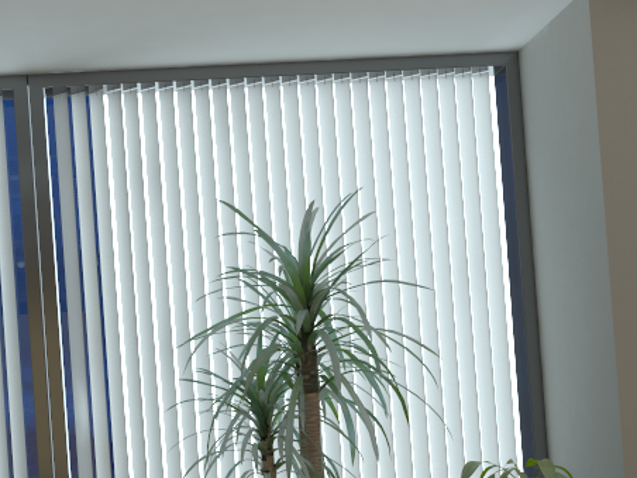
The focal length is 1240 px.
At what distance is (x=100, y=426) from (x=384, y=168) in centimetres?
177

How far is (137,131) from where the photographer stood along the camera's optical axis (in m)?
5.70

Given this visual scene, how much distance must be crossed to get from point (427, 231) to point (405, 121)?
1.70ft

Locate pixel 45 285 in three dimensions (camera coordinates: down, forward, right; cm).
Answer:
(20, 544, -121)

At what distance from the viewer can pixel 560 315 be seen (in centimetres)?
550

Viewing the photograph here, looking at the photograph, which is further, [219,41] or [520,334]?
[520,334]

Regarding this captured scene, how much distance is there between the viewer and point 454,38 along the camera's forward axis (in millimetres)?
5651

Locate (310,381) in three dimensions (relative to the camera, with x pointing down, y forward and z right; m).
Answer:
(0.55, 4.75, -0.03)

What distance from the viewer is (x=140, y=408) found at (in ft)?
18.1

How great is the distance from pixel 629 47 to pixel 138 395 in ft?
8.24

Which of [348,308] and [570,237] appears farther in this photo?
[348,308]

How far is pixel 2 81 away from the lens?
5.54 meters

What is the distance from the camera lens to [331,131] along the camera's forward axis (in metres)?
5.85

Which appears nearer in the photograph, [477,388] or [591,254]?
[591,254]

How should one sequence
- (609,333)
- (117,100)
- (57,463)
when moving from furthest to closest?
(117,100) > (57,463) > (609,333)

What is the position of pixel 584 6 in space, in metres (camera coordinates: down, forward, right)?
(-0.90, 5.16, 1.04)

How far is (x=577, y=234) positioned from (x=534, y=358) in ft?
2.39

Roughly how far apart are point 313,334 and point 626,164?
1.41 metres

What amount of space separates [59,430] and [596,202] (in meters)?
2.45

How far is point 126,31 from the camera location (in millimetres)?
5108

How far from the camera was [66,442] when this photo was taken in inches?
212

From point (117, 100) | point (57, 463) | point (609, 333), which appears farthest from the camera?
point (117, 100)

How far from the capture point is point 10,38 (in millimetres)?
5054
